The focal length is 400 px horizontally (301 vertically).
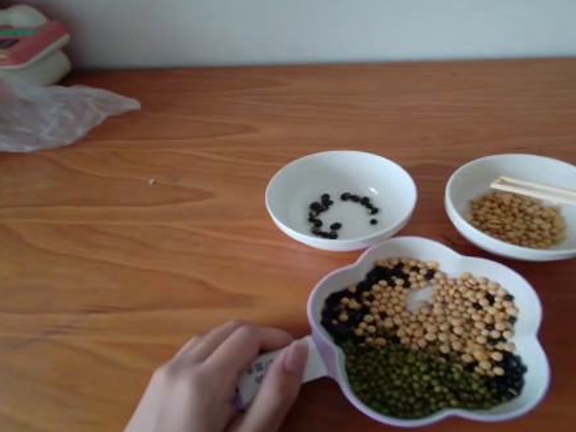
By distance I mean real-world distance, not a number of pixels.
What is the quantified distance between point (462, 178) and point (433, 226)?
6.8 centimetres

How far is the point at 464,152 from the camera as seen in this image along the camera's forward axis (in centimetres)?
40.3

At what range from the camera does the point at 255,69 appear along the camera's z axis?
1.817 ft

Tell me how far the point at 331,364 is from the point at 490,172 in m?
0.213

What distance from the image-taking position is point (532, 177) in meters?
0.294

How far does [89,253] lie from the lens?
0.372 meters

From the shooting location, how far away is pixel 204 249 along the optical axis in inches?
14.20

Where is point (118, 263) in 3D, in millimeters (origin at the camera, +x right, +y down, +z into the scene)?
(-142, 51, 361)

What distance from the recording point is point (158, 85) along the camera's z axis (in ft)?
1.802

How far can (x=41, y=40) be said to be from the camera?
0.496 m

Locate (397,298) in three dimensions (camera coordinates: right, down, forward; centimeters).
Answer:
(8.0, 7.8, 29.7)

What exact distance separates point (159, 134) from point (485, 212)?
1.218 ft

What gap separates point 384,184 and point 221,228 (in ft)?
0.506

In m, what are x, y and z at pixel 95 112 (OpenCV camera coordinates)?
(-0.231, -0.166, 0.487)

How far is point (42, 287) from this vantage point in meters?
0.358

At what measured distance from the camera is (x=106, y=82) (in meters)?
0.570
